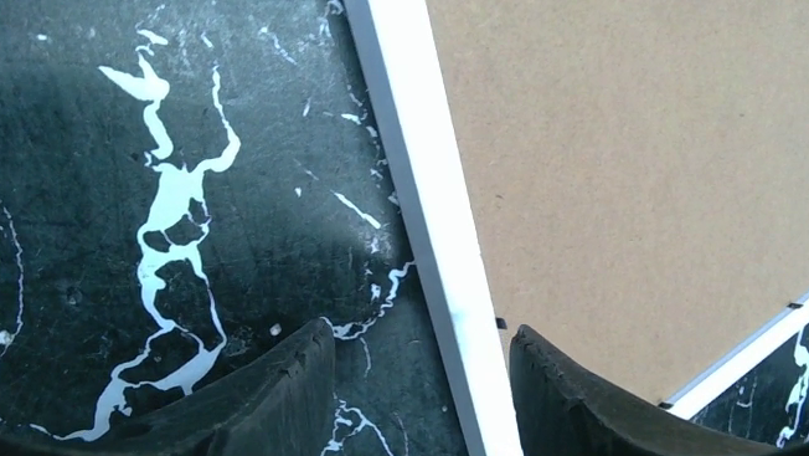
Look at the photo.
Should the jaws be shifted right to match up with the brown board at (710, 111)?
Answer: yes
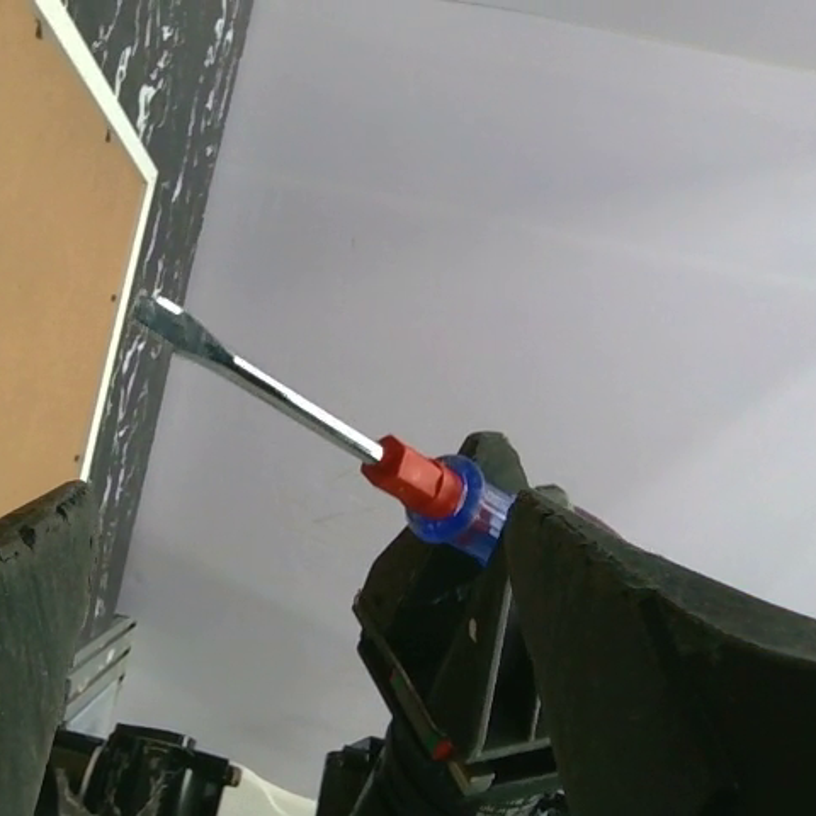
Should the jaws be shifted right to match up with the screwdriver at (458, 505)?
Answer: yes
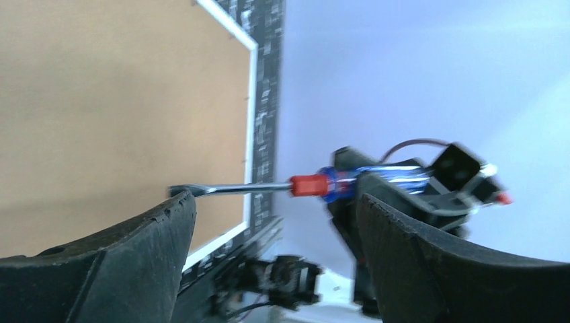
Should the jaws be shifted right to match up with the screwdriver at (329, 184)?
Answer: yes
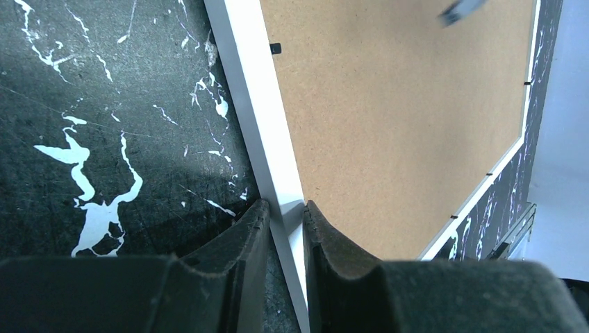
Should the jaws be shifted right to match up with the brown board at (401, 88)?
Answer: yes
